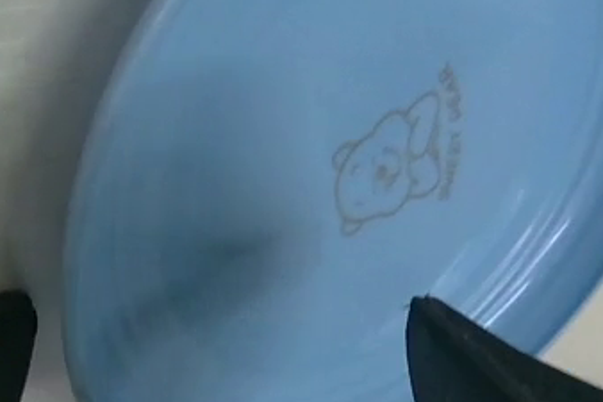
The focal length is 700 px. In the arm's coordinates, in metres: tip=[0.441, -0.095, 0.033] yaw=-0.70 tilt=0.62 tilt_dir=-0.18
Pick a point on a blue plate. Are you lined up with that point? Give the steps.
Blue plate: at (414, 74)
Going straight down, the gripper lands at: (175, 267)
Offset right in the picture ≈ 0.069 m
Offset up in the picture ≈ 0.032 m
Picture right, in the arm's axes = (cos(yaw), sin(yaw)) = (cos(-0.70), sin(-0.70)) = (0.765, -0.644)
Picture up, in the arm's axes = (-sin(yaw), cos(yaw)) = (0.644, 0.765)
Move = offset right × picture right + offset up × picture up = 0.069 × (0.765, -0.644) + 0.032 × (0.644, 0.765) = (0.073, -0.020) m
Goal = tip + move = (0.441, -0.095) + (0.073, -0.020) = (0.514, -0.115) m
Length of the move = √(0.073² + (-0.020)²) = 0.076 m
Lined up (within 0.02 m)? 0.076 ≥ 0.02, so no
